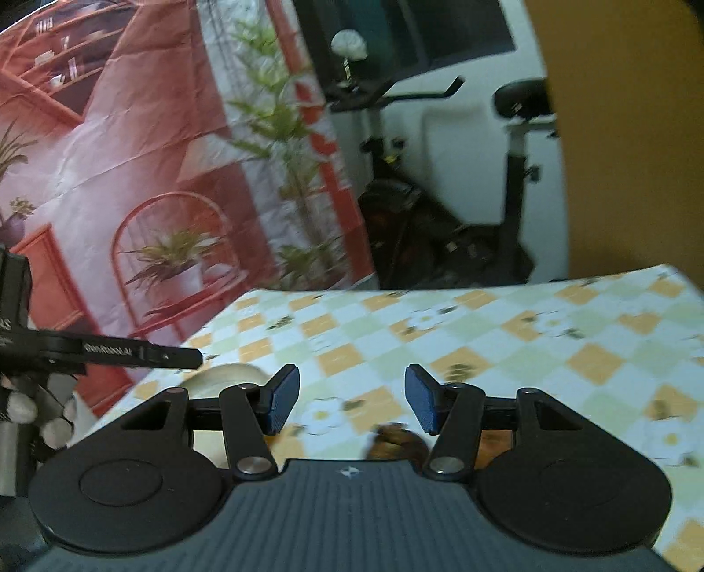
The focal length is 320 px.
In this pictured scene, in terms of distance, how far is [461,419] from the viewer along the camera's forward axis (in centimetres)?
7.5

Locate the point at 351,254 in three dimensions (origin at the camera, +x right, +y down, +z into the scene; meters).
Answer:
(0.012, -0.136, 1.291)

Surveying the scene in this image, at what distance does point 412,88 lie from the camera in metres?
1.21

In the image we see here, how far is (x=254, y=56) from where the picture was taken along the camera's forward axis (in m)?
0.90

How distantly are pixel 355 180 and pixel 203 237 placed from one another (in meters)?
0.79

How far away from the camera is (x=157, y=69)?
72.0cm

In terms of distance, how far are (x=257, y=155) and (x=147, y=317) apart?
0.63m

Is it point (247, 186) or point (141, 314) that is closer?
point (141, 314)

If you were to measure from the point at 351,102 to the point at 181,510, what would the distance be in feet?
3.51

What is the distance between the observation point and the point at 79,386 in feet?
2.45

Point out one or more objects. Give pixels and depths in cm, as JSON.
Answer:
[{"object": "blurred brown fruit", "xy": [398, 440], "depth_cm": 21.9}]

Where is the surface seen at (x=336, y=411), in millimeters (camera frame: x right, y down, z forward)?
(-13, 133, 343)

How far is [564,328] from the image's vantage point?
0.34 metres

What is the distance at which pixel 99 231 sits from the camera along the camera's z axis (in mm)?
742

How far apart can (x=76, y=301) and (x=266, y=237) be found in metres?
0.67

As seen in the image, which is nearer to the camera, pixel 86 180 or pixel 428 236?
pixel 86 180

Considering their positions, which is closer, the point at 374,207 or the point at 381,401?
the point at 381,401

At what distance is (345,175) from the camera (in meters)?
1.21
